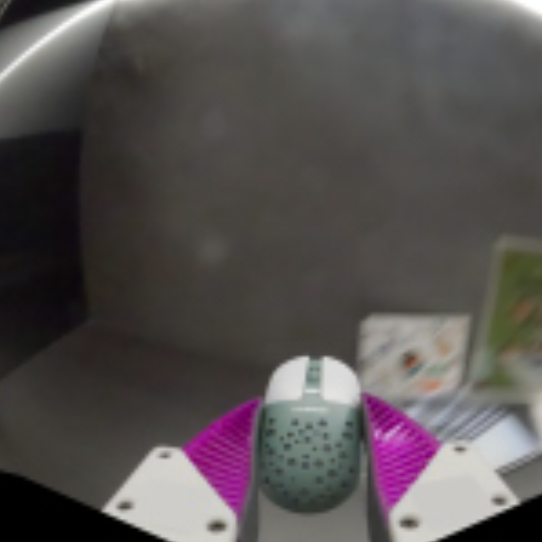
Find the distance between the spot at pixel (103, 380) and the camera. Answer in cm.

53.8 centimeters

Give an estimate of the distance between the spot at pixel (180, 194) and the spot at pixel (271, 300). Answer in cm.

28.1 centimeters

Give me the depth of the spot at pixel (271, 300). Answer in cm.

61.5 centimeters

